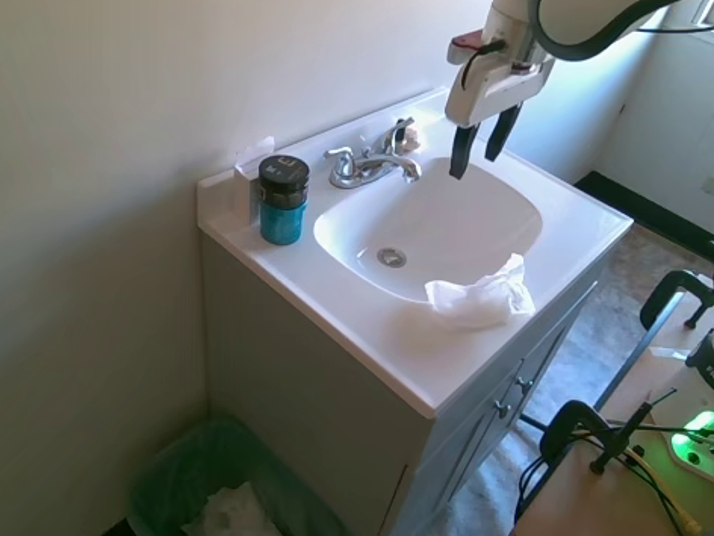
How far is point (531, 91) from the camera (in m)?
0.82
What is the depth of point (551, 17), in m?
0.58
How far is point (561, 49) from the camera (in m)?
0.60
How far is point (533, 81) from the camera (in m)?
0.80
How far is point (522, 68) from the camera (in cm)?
73.8
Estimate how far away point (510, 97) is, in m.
0.78
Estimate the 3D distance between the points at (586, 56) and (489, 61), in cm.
14.1
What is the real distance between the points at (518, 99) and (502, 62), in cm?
9.2
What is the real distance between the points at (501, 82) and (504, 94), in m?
0.02
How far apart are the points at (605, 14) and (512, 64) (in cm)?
17.9
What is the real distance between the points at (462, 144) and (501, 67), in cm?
11.4
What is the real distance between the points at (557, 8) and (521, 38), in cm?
12.6
